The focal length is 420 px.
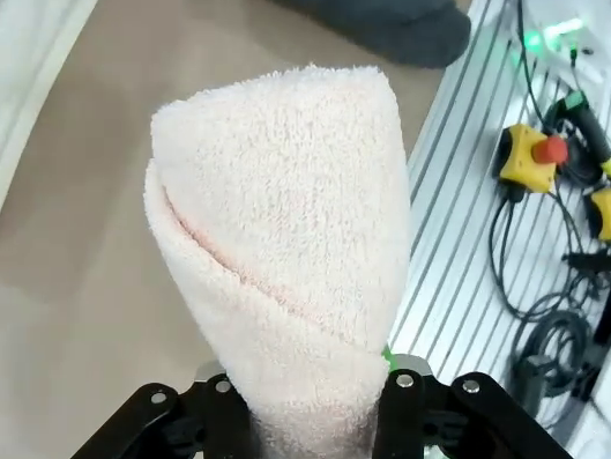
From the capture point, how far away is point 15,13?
19.8cm

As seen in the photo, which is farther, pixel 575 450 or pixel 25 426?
pixel 575 450

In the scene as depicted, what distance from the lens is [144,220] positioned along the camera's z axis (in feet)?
1.035

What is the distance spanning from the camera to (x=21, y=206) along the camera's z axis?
0.291 metres

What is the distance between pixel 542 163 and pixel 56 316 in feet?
1.888

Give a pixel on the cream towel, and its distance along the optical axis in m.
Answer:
[284,269], 0.082 m

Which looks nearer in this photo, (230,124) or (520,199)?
(230,124)

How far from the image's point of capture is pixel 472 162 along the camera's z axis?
1.783 ft

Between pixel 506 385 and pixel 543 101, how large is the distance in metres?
0.445

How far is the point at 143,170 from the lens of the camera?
314 millimetres

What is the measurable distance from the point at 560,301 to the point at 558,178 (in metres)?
0.195

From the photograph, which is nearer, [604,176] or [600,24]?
[600,24]

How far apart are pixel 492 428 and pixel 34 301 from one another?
13.48 inches

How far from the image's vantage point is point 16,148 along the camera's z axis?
28.1 cm

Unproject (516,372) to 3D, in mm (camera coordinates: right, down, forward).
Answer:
(318, 218, 553)

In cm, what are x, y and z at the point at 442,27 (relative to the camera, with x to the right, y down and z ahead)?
(11.1, -16.3, 30.0)

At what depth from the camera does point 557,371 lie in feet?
1.832

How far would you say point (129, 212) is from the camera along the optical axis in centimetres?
31.3
